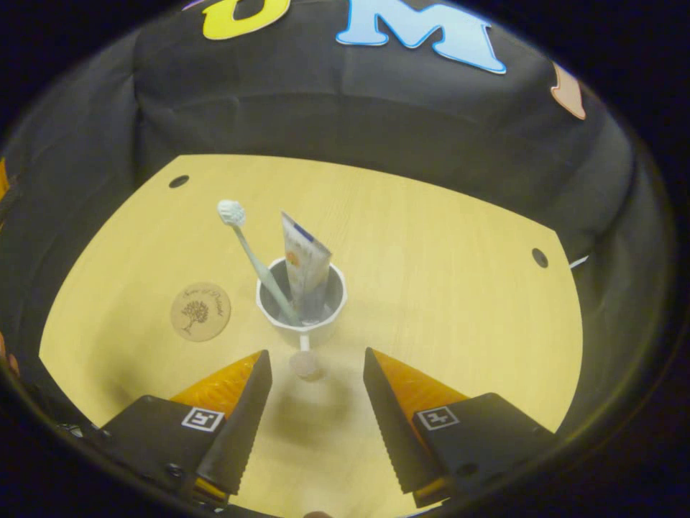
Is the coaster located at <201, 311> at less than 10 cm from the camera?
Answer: No.
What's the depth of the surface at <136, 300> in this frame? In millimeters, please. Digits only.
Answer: 241
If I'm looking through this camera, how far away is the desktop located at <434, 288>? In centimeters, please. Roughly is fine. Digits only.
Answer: 30
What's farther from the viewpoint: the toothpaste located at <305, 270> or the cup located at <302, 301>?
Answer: cup
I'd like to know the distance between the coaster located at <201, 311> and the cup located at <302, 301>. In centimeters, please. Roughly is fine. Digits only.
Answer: 16
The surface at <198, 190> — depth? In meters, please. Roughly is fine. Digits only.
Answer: 0.41
